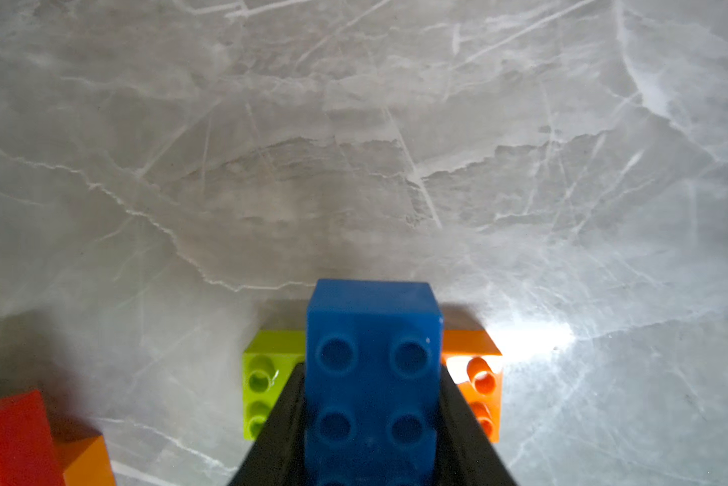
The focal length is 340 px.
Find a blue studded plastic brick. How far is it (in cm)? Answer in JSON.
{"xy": [375, 324], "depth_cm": 7.6}
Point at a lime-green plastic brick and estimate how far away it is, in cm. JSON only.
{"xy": [275, 351], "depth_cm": 12.7}
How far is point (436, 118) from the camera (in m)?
0.14
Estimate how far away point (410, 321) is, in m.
0.08
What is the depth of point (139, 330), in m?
0.14
